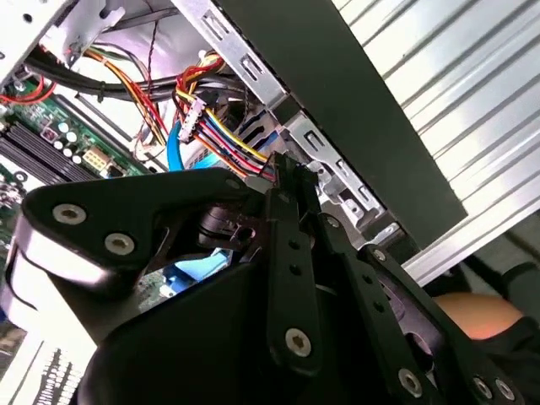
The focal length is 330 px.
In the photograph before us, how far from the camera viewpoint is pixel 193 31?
278 mm

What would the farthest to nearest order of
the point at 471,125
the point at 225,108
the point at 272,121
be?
the point at 471,125
the point at 225,108
the point at 272,121

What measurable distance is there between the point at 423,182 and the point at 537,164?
0.329 meters

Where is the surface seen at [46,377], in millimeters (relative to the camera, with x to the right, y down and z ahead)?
(-245, 195, 365)

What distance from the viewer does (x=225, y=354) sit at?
0.206ft

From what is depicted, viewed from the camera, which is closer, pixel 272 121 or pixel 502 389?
pixel 502 389

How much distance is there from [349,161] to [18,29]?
0.510ft

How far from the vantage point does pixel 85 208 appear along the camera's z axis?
0.072 m

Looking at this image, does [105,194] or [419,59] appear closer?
[105,194]

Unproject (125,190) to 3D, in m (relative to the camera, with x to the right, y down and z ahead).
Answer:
(-0.036, -0.003, 0.083)

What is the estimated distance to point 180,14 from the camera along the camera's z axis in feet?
0.888

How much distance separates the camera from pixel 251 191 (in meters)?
0.117

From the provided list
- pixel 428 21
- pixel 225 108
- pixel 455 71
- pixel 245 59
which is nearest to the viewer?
pixel 245 59

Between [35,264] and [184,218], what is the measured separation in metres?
0.038

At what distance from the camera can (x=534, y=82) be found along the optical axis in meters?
0.353

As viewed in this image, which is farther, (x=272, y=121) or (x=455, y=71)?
(x=455, y=71)

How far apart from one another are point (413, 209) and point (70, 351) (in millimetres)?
179

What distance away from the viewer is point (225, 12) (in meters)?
0.132

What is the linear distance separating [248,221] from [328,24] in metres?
0.091

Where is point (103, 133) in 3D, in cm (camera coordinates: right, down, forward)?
(-15.2, -6.2, 30.6)

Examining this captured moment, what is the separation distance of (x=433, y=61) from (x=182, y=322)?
357 millimetres

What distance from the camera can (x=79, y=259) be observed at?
0.063m

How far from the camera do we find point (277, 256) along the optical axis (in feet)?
0.275
